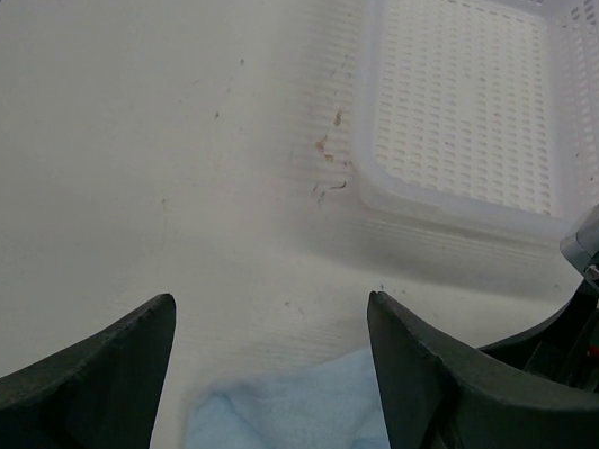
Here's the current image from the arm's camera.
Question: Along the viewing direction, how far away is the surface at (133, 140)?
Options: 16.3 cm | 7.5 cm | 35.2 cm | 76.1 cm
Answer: 35.2 cm

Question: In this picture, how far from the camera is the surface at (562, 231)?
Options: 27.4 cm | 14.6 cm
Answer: 27.4 cm

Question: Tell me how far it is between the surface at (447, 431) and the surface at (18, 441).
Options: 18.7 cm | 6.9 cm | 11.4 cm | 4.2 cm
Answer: 6.9 cm

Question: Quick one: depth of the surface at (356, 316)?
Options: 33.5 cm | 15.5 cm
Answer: 33.5 cm

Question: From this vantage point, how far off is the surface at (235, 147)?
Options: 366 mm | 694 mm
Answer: 366 mm

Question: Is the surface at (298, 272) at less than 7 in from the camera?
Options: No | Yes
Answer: No

